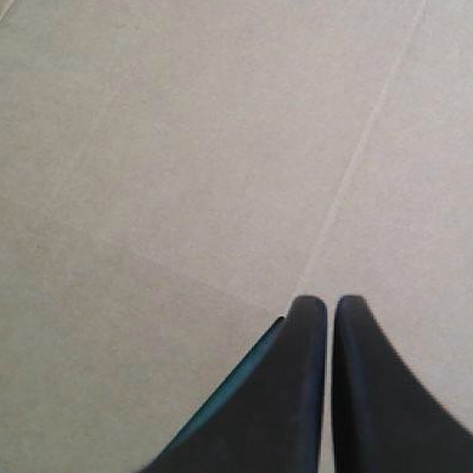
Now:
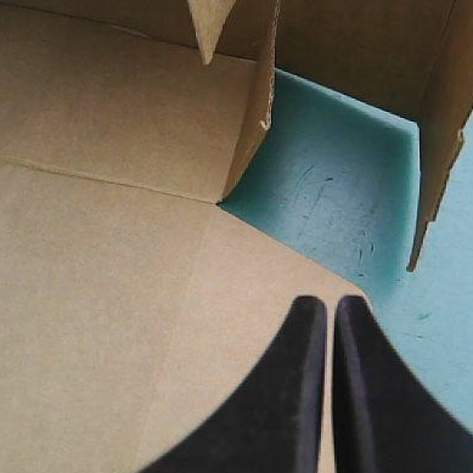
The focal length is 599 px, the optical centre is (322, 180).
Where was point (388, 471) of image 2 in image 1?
on the gripper
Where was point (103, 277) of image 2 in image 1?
[125, 163]
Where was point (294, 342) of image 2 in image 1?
on the gripper
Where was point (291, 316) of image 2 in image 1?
on the gripper
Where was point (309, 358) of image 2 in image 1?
on the gripper
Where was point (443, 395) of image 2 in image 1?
out of view
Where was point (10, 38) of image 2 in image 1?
out of view
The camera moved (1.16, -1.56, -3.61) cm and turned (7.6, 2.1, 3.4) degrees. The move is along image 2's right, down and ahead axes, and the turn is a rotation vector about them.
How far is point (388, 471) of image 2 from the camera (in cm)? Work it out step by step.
In image 1: it moves with the camera, so can't triangulate
Estimated depth ≈ 6.4 cm
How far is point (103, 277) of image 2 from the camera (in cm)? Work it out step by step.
In image 1: (125, 163)
Lens distortion: small
With the camera's turn undone = (125, 163) rotated by (-7.6, -2.1, -3.4) degrees = (101, 256)
Shift in y = 256 − 277 = -21 px
Pixels from centre = 256 − 180 = 76 px
Depth = (focal length × move down − pixels from centre × move ahead) ÷ shift = (599 × (-1.56) − 76 × (-3.61)) ÷ (-21) = (-934.44 − (-274.36)) ÷ (-21) = -660.08 ÷ (-21) = 31.4 cm
